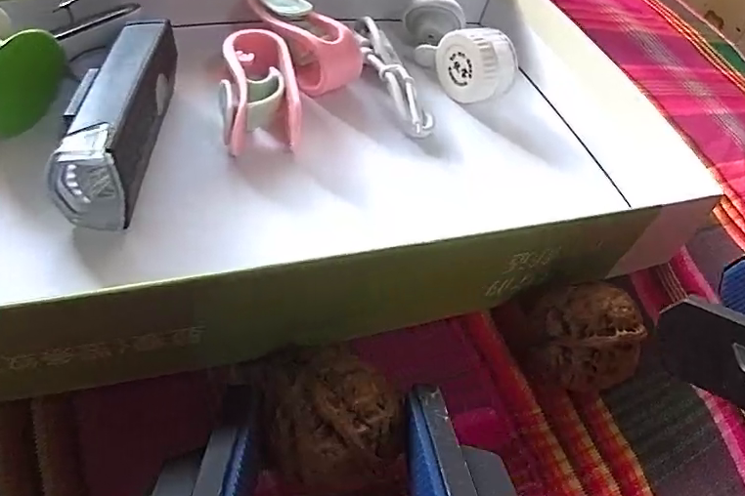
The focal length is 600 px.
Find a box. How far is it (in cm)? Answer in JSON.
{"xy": [36, 348], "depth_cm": 10.3}
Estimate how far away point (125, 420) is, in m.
0.123
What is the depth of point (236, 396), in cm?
11.4
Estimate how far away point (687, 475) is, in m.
0.138
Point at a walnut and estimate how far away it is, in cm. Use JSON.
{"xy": [330, 424], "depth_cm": 10.9}
